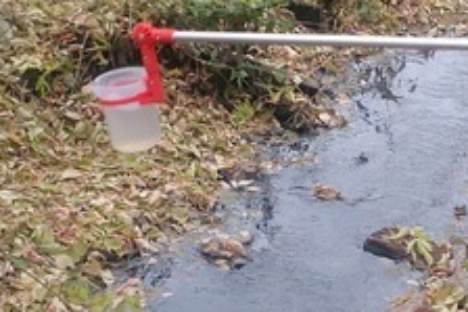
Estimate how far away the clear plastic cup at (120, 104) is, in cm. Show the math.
Endpoints: (112, 70), (146, 150)
True span ≈ 29.5 cm
Apparent span = sqrt((146 - 112)^2 + (150 - 70)^2) = 87 px
Focal length ≈ 1130 px
Distance from the camera = focal length * true span / apparent span = 1130 * 29.5 / 87 = 383.2 cm
